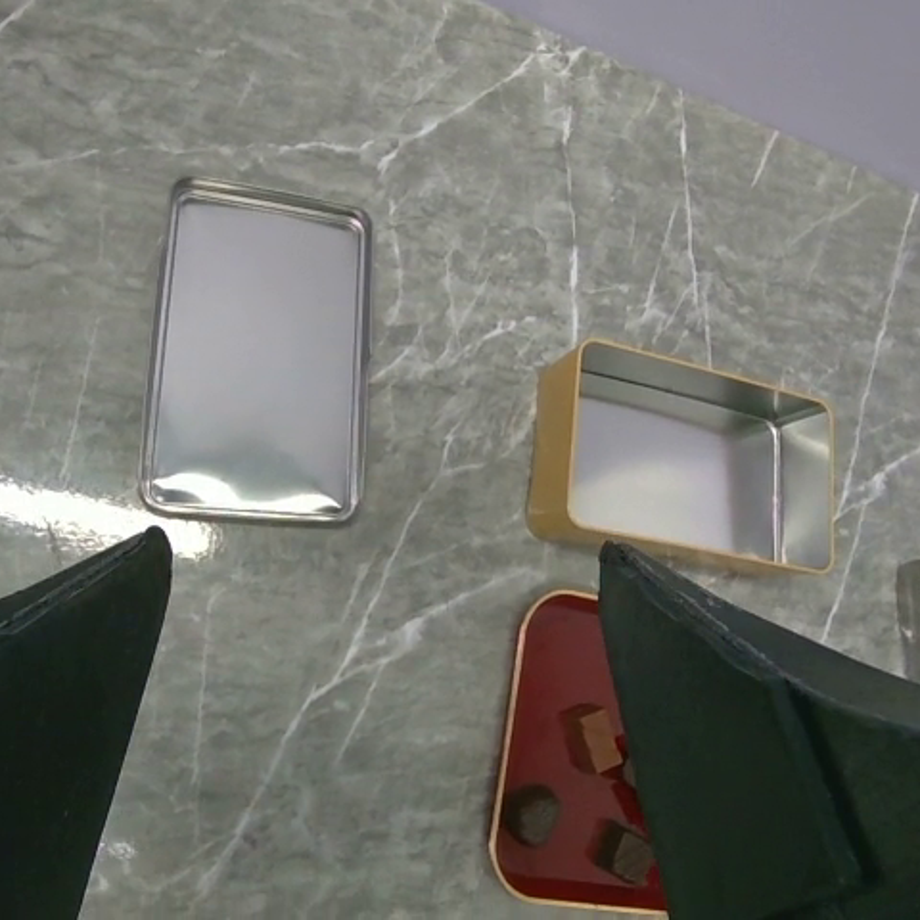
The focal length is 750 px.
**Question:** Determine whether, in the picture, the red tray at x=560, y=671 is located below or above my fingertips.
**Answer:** below

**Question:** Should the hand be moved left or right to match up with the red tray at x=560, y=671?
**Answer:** right

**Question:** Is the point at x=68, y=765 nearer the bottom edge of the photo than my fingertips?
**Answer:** yes

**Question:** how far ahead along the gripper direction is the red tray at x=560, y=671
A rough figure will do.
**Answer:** 0.11 metres

